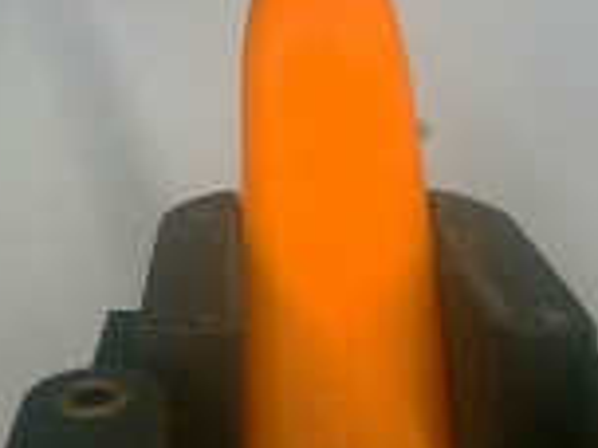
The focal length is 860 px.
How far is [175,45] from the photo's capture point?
0.851 ft

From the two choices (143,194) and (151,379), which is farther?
(143,194)

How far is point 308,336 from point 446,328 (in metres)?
0.01

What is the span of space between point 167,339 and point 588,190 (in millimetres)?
179

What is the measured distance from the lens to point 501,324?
0.08 meters

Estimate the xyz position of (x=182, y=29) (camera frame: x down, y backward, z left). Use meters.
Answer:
(-0.059, -0.263, 0.036)

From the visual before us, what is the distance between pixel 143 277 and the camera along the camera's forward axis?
216 mm

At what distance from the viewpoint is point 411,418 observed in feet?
0.29

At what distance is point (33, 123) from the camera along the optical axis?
0.24m

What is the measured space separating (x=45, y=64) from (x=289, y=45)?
179 millimetres

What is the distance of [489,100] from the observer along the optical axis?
0.814 feet

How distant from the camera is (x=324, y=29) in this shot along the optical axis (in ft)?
0.31

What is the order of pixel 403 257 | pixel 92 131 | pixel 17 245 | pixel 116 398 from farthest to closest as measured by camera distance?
pixel 92 131 → pixel 17 245 → pixel 403 257 → pixel 116 398

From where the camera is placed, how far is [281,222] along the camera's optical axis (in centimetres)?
9.4

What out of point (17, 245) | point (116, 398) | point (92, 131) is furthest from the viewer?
point (92, 131)

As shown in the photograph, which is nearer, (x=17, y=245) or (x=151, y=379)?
(x=151, y=379)

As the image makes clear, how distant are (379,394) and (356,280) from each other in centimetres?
1.2

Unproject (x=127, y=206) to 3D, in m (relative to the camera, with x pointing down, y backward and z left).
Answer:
(-0.005, -0.228, 0.046)

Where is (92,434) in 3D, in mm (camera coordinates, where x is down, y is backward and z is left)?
(17, -68, 17)

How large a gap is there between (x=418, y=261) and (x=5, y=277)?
0.494ft

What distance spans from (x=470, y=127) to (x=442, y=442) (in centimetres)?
16.7

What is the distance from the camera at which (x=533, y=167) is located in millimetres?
235

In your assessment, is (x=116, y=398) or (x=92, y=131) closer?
(x=116, y=398)
